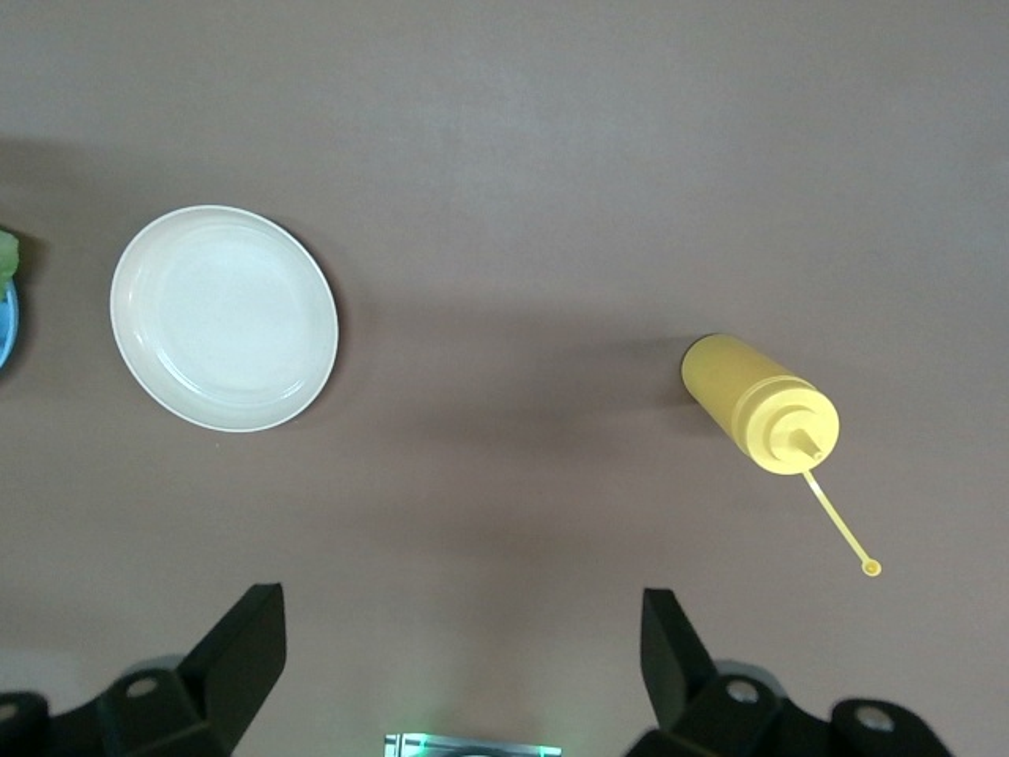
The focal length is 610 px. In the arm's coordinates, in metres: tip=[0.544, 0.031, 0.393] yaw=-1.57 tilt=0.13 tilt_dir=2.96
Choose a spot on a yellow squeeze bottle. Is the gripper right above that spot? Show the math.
Yellow squeeze bottle: pixel (776, 417)
Spot straight below the gripper: (502, 340)
Error right in the image ≈ 0.179 m
Error up in the image ≈ -0.020 m
Image right, in the arm's axes = (cos(yaw), sin(yaw)) = (cos(-1.57), sin(-1.57)) = (0.001, -1.000)
Image up, in the arm's axes = (-sin(yaw), cos(yaw)) = (1.000, 0.001)
Move = error right · image right + error up · image up = 0.179 · (0.001, -1.000) + (-0.020) · (1.000, 0.001) = (-0.020, -0.179) m
Target = tip + move = (0.544, 0.031) + (-0.020, -0.179) = (0.524, -0.148) m
Distance to move = √((-0.020)² + (-0.179)²) = 0.180 m
Lined up (within 0.02 m)? 0.180 ≥ 0.02, so no
